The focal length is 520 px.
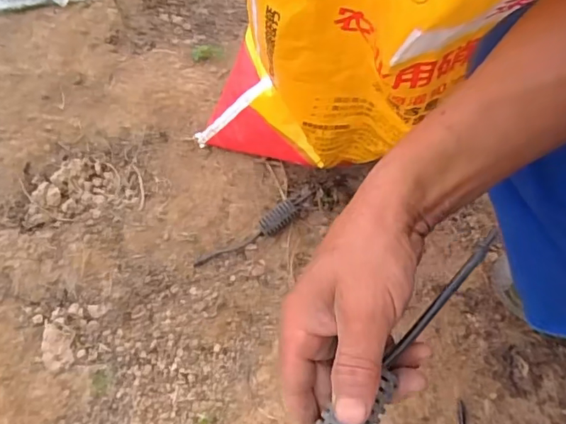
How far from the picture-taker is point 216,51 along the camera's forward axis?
895 millimetres

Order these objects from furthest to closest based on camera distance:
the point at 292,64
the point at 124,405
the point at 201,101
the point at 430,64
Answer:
the point at 201,101 > the point at 124,405 > the point at 292,64 > the point at 430,64

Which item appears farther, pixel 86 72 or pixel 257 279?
pixel 86 72

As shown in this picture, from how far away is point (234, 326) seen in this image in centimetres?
69.6

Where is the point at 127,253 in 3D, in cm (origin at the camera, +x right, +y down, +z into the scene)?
(-23.0, 6.1, 76.3)

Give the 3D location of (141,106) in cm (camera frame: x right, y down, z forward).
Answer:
(-23.4, -17.4, 85.4)

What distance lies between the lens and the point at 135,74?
88.8 centimetres

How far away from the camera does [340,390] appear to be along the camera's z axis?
26.5 centimetres

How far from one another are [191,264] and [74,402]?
234mm

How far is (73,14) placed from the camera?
92.7 cm

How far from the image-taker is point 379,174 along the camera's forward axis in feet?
0.96

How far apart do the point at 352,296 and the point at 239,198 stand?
0.52 meters

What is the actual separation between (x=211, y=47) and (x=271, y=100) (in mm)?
289

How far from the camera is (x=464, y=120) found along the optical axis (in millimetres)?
292

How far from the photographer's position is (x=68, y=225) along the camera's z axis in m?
0.80

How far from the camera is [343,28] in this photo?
46.5 cm

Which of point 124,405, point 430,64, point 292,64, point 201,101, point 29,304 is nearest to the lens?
point 430,64

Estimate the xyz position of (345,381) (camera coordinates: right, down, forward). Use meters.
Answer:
(0.032, 0.087, 0.265)

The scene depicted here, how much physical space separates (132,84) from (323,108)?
43.1 cm

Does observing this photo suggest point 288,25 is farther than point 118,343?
No

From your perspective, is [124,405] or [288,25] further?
[124,405]

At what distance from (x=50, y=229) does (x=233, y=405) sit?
0.40m

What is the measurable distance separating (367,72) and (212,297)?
37.0 cm
